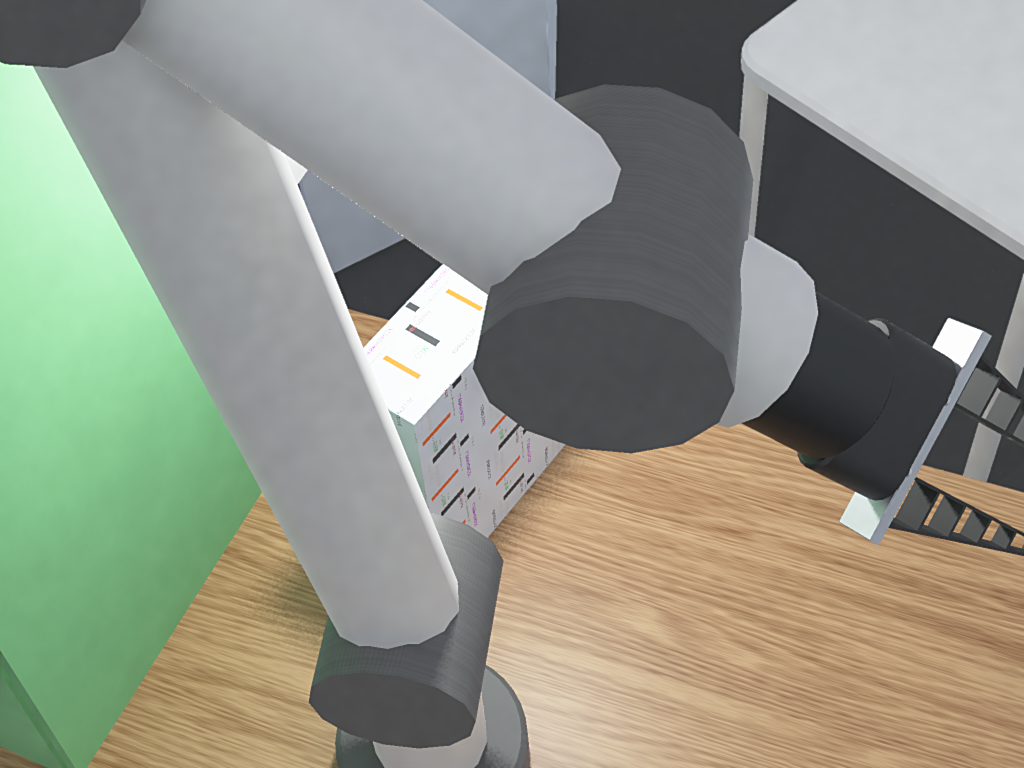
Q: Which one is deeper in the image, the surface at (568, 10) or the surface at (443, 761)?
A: The surface at (568, 10)
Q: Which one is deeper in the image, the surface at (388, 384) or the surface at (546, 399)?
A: The surface at (388, 384)
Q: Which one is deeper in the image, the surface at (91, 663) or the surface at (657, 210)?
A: The surface at (91, 663)
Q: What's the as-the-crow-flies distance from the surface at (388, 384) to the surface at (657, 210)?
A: 46.4 cm
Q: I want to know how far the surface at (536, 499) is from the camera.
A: 123.4 cm
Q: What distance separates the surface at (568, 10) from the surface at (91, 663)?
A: 170.3 cm
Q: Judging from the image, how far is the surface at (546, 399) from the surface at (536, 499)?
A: 60.9 cm
